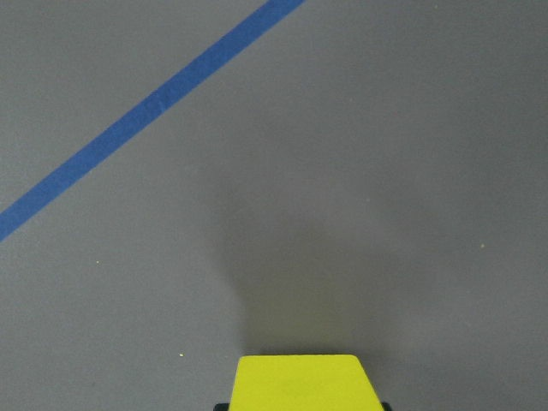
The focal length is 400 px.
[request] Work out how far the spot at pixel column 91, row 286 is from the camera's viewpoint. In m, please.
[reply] 0.174m
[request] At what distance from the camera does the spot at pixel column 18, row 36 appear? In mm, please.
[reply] 173mm
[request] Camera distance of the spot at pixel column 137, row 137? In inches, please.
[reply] 6.8in
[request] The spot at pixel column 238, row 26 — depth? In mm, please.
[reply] 171mm
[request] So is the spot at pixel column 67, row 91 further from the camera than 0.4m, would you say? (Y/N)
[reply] N
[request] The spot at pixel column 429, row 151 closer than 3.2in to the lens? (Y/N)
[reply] N
